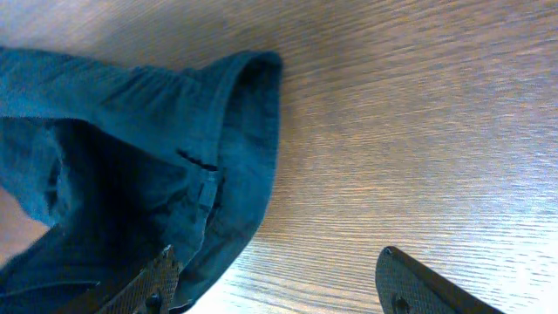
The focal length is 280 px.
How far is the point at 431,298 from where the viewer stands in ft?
0.212

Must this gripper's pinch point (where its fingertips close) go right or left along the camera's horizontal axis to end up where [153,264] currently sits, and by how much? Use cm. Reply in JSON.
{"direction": "left", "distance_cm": 3.4}

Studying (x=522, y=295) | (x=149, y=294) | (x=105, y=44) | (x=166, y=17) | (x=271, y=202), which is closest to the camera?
(x=149, y=294)

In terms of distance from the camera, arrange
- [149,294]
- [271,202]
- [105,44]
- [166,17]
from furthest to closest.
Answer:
[105,44], [166,17], [271,202], [149,294]

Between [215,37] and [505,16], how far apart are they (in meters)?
0.189

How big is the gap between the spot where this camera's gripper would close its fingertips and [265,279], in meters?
0.165

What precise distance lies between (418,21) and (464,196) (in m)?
0.104

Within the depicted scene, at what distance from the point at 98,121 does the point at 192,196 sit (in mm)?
95

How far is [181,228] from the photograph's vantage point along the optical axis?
24.1 centimetres

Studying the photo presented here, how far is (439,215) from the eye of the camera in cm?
17.1

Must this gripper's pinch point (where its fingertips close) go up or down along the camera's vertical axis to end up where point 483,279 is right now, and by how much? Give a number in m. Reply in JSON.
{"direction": "down", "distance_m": 0.038}

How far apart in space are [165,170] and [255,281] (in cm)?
12.7

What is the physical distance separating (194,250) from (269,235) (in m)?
0.061

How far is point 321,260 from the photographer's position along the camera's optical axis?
0.215 m

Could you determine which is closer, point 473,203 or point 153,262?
point 153,262

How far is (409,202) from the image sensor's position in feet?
0.584

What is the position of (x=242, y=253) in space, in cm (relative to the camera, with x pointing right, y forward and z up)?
(-3.0, 25.2, -8.7)

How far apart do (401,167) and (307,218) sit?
0.078 m

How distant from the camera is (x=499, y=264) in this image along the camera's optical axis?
0.524 feet

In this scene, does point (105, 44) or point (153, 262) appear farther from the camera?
point (105, 44)

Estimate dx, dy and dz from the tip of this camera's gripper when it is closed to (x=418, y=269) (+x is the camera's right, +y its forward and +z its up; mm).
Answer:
(37, -21, 5)

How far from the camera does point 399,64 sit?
0.553 feet

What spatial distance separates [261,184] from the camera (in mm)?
214

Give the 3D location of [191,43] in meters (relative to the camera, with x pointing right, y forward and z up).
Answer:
(-0.073, 0.242, 0.097)

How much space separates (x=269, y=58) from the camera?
0.656 ft

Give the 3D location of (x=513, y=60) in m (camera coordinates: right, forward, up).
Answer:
(0.121, 0.143, 0.049)
